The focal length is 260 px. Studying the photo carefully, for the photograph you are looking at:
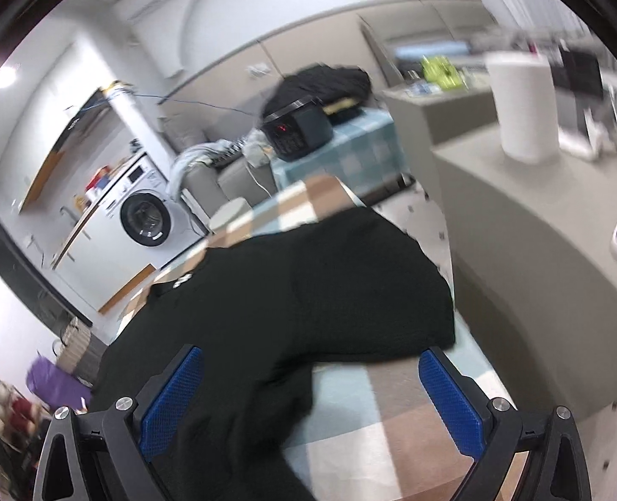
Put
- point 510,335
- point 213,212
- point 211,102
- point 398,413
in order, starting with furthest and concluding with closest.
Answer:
point 211,102, point 213,212, point 510,335, point 398,413

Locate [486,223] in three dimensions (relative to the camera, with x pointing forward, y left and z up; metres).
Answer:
(0.267, -0.218, 0.039)

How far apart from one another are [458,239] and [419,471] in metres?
0.351

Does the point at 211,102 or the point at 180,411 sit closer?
the point at 180,411

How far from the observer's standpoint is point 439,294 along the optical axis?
0.215 m

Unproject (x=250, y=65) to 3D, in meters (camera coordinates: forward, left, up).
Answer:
(2.211, 0.611, 1.987)

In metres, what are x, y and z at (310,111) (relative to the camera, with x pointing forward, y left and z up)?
(0.980, -0.008, 0.583)

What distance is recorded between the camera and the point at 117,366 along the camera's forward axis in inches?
15.58

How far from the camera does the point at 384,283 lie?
10.05 inches

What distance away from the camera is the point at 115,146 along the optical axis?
2073mm

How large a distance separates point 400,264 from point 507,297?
0.575 ft

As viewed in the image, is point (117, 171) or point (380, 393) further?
point (117, 171)

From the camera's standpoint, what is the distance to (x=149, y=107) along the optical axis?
5.935 ft

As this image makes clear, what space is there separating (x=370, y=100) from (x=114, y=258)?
2856 millimetres

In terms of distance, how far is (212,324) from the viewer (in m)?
0.340

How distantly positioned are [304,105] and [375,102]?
0.938 metres

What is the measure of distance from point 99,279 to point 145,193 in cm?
147.8

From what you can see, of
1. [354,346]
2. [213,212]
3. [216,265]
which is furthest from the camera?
[213,212]

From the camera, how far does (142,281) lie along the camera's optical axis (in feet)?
8.263

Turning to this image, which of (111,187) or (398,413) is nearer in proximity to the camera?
(398,413)

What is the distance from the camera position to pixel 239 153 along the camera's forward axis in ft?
5.921

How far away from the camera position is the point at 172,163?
187.1 centimetres

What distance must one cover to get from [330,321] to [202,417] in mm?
168
